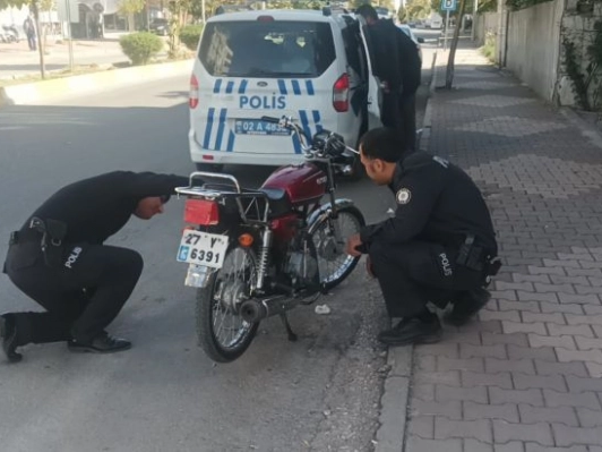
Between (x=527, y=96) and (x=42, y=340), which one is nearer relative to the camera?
(x=42, y=340)

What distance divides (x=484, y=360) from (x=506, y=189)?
413 centimetres

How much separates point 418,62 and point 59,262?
6.71 metres

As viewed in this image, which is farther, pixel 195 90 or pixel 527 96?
pixel 527 96

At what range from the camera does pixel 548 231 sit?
21.3 feet

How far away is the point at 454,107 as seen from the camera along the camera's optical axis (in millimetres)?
15260

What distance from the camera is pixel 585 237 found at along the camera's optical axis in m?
6.33

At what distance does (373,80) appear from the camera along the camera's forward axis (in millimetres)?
8742

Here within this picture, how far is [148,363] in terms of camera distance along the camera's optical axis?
4310mm

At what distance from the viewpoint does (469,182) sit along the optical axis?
14.1ft

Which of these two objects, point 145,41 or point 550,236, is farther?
point 145,41

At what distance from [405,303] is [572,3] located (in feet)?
36.5

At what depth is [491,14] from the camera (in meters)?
36.9

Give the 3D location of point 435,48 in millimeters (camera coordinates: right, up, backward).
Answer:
(6949, 9219, -40897)

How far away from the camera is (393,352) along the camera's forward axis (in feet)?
14.2

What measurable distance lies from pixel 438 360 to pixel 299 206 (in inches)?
47.4

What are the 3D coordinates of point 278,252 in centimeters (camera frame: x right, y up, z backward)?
(-13, -15, -444)

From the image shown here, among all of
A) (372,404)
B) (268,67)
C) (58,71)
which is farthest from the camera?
(58,71)

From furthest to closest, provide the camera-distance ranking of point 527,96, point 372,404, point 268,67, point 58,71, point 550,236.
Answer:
point 58,71 → point 527,96 → point 268,67 → point 550,236 → point 372,404

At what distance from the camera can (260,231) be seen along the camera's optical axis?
166 inches

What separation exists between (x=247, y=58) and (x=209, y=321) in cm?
460

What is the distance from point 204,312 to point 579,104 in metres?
11.3

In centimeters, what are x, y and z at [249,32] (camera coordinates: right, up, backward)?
(-53, 199, -802)
